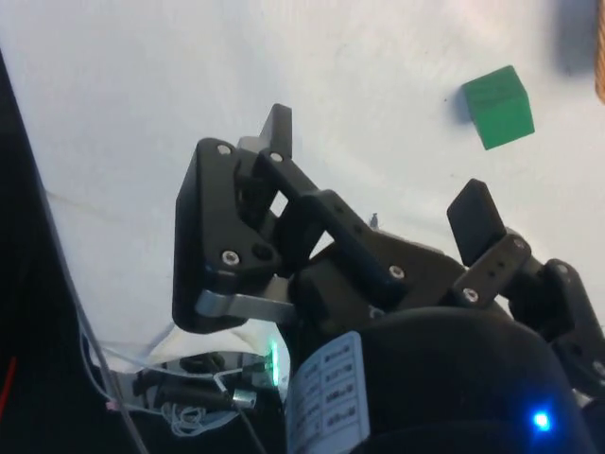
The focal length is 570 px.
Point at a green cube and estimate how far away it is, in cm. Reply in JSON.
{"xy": [498, 108], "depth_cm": 53.9}
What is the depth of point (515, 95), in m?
0.54
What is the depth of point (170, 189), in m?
0.65
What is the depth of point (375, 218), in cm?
70.3
